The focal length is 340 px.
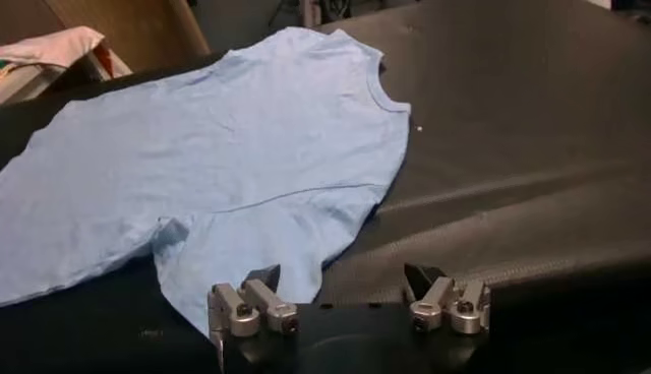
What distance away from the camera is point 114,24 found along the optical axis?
1733 millimetres

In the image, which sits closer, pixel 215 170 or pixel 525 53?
pixel 215 170

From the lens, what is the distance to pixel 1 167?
0.467 meters

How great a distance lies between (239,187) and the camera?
0.344m

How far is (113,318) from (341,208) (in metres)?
0.204

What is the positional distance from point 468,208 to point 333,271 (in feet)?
0.427

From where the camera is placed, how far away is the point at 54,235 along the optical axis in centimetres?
34.2

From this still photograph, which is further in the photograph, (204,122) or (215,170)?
(204,122)

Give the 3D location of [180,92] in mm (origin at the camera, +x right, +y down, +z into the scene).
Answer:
(-234, -159, 529)

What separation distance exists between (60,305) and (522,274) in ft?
1.211

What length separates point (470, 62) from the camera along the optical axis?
47.7 centimetres

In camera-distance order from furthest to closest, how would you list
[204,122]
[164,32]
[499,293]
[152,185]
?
[164,32], [204,122], [152,185], [499,293]

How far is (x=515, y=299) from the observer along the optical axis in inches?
9.16

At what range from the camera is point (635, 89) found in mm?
366

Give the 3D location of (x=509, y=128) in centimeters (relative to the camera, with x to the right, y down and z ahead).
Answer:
(19.7, -7.0, 36.1)

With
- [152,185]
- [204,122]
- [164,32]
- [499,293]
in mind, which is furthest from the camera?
[164,32]

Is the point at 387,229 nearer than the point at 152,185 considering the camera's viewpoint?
Yes

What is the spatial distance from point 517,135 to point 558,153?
44mm

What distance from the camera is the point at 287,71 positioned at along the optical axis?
51.0 cm

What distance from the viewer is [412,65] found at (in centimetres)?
49.5

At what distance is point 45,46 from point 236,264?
115.7 cm

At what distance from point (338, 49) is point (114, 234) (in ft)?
1.349

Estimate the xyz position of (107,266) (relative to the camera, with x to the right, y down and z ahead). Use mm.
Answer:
(-194, 65, 292)
